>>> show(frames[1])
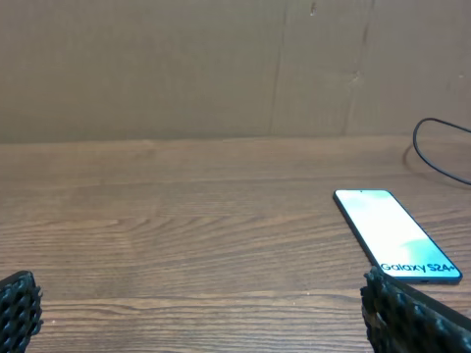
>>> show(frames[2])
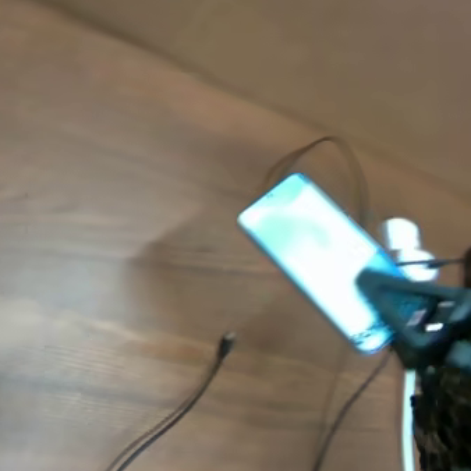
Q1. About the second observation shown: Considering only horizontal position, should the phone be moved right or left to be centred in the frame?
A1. left

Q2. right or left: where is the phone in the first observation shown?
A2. right

